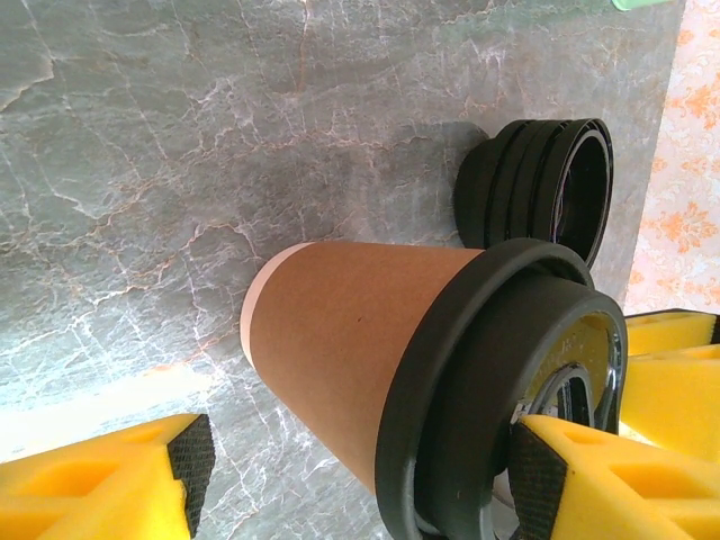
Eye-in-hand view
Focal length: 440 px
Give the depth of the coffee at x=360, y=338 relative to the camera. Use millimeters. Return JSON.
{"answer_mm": 109}
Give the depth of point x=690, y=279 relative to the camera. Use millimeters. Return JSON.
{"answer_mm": 523}
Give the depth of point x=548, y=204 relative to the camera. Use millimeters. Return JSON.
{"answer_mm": 198}
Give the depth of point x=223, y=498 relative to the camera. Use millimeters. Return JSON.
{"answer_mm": 176}
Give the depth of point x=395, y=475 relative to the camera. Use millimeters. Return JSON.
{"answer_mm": 90}
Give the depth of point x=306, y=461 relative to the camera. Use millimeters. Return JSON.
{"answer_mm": 205}
